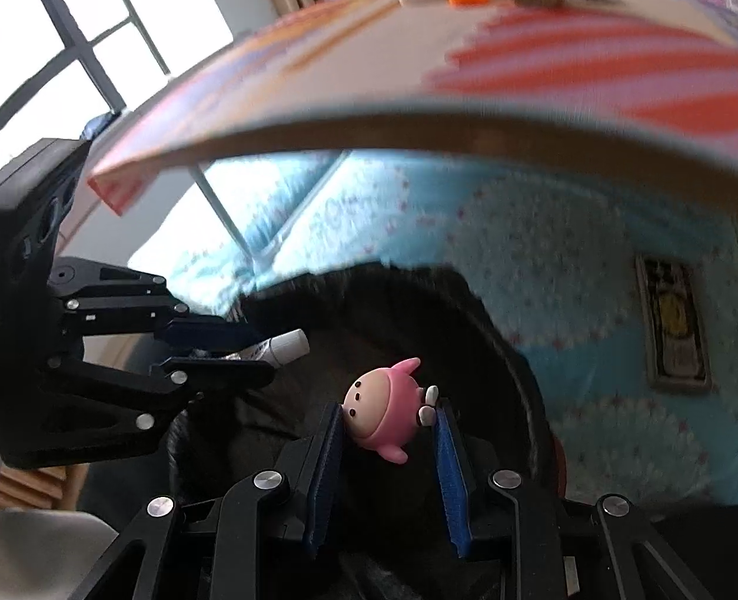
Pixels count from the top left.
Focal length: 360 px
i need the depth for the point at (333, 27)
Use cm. 25.6 cm
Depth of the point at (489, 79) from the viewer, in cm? 10.5 cm
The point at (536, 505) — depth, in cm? 6.3 cm
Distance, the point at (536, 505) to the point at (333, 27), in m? 0.355 m
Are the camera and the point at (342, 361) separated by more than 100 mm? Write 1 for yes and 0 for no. 1
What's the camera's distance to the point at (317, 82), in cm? 15.6 cm
